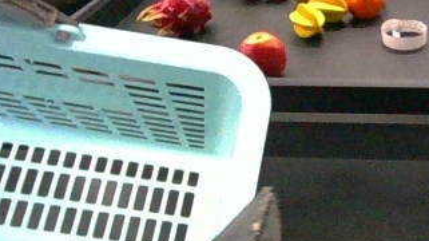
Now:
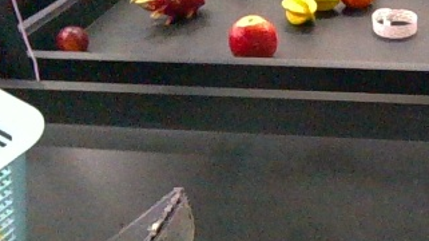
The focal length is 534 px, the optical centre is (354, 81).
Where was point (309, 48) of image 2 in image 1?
[319, 65]
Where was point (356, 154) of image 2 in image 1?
[371, 177]
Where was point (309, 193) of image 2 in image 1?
[325, 220]
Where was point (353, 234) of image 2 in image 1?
out of view
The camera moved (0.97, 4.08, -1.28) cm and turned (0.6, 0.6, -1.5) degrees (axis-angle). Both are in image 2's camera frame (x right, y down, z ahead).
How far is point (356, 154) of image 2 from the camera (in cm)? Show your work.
Same point in image 1: (371, 177)
Lens distortion: small
Without the rotation = (371, 177) rotated by (-0.6, -0.6, 1.5) degrees = (363, 183)
Disparity in y = 183 - 154 = 29 px
Pixels from centre = 183 - 81 = 102 px
Depth = (focal length * move down - pixels from centre * move ahead) / disparity = (534 * 4.08 - 102 * (-1.28)) / 29 = (2178.72 - (-130.56)) / 29 = 2309.28 / 29 = 79.6 cm
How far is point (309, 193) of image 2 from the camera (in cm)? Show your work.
Same point in image 1: (325, 220)
Lens distortion: small
Without the rotation = (325, 220) rotated by (-0.6, -0.6, 1.5) degrees = (316, 225)
Disparity in y = 225 - 193 = 32 px
Pixels from centre = 225 - 81 = 144 px
Depth = (focal length * move down - pixels from centre * move ahead) / disparity = (534 * 4.08 - 144 * (-1.28)) / 32 = (2178.72 - (-184.32)) / 32 = 2363.04 / 32 = 73.8 cm
